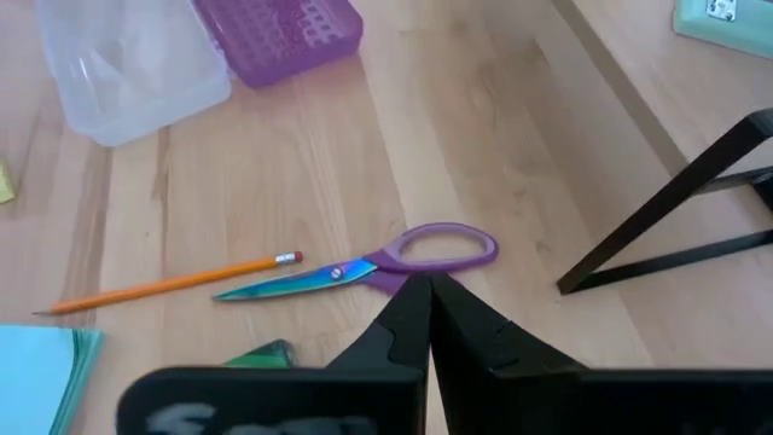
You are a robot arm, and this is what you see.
(1) Which sideways direction, left or right, would not bring the gripper nearer to the orange pencil at (143, 290) as the camera sees it?
Solution: right
(2) When swapping the orange pencil at (143, 290) and the purple-handled scissors at (379, 270), which object travels toward the right of the frame: the orange pencil at (143, 290) or the purple-handled scissors at (379, 270)?
Solution: the orange pencil
